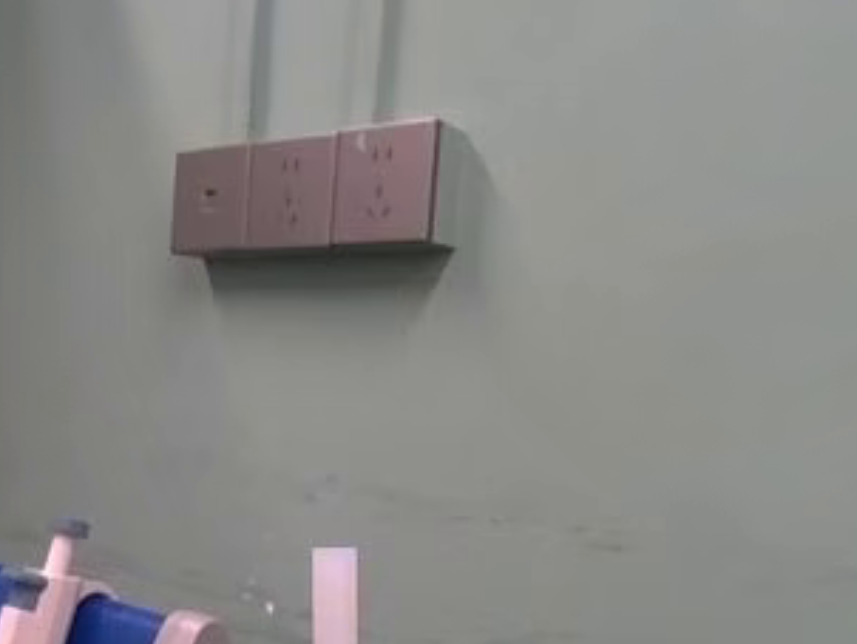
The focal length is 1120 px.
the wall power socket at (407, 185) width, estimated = 86 mm
